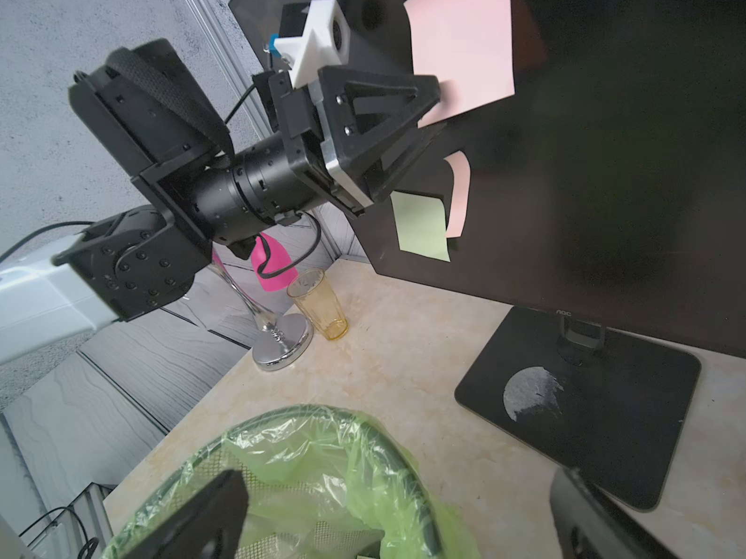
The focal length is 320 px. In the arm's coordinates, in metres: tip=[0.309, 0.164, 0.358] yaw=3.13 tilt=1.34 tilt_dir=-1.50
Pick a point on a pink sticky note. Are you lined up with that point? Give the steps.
Pink sticky note: pixel (461, 26)
Going straight down, the gripper lands: below the image
Gap right in the image ~ 0.063 m
Gap up in the image ~ 0.214 m
Image right, in the arm's axes = (cos(yaw), sin(yaw)) = (cos(3.13), sin(3.13)) = (-1.000, 0.012)
Image up, in the arm's axes = (-sin(yaw), cos(yaw)) = (-0.012, -1.000)
Move = gap right * image right + gap up * image up = 0.063 * (-1.000, 0.012) + 0.214 * (-0.012, -1.000) = (-0.066, -0.213) m
Target = tip + move = (0.309, 0.164) + (-0.066, -0.213) = (0.243, -0.049) m
Distance to move = sqrt((-0.066)**2 + (-0.213)**2) = 0.223 m
Lined up (within 0.02 m)? 0.223 >= 0.02, so no
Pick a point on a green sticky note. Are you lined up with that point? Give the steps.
Green sticky note: pixel (420, 220)
Going straight down, the gripper lands: below the image
Gap right in the image ~ -0.007 m
Gap up in the image ~ 0.278 m
Image right, in the arm's axes = (cos(yaw), sin(yaw)) = (cos(3.13), sin(3.13)) = (-1.000, 0.012)
Image up, in the arm's axes = (-sin(yaw), cos(yaw)) = (-0.012, -1.000)
Move = gap right * image right + gap up * image up = -0.007 * (-1.000, 0.012) + 0.278 * (-0.012, -1.000) = (0.004, -0.278) m
Target = tip + move = (0.309, 0.164) + (0.004, -0.278) = (0.313, -0.114) m
Distance to move = sqrt(0.004**2 + (-0.278)**2) = 0.278 m
Lined up (within 0.02 m)? 0.278 >= 0.02, so no
